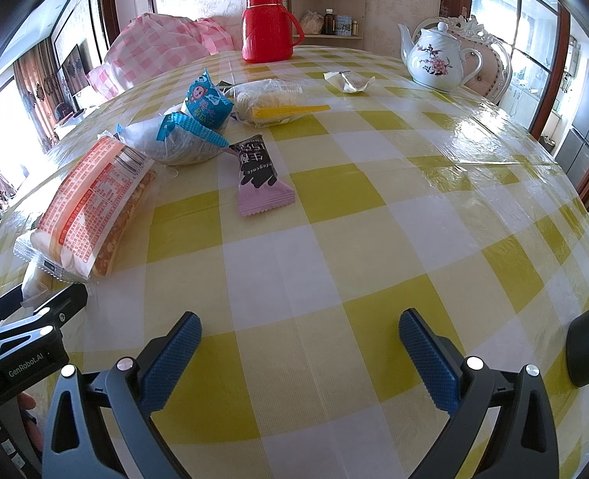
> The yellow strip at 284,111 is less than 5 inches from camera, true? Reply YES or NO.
NO
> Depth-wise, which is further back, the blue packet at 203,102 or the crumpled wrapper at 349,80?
The crumpled wrapper
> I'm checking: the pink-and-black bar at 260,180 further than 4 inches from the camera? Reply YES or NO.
YES
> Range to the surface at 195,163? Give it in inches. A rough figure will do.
8 inches
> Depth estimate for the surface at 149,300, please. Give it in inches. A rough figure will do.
5 inches
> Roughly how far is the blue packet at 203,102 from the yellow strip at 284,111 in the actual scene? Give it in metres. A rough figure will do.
0.08 metres
